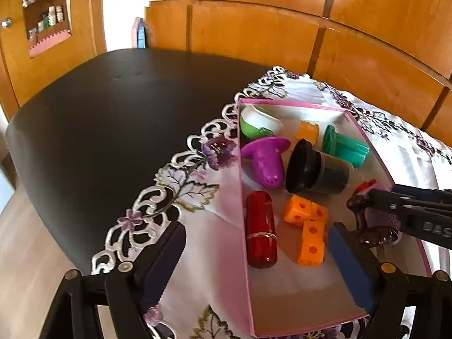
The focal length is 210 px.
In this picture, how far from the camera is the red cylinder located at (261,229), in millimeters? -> 170 millimeters
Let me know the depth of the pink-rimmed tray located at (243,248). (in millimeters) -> 153 millimeters
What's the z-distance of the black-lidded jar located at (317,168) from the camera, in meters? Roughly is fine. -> 0.20 meters
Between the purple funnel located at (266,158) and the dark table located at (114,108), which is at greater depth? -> The dark table
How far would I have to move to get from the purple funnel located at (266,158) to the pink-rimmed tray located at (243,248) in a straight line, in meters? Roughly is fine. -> 0.10 meters
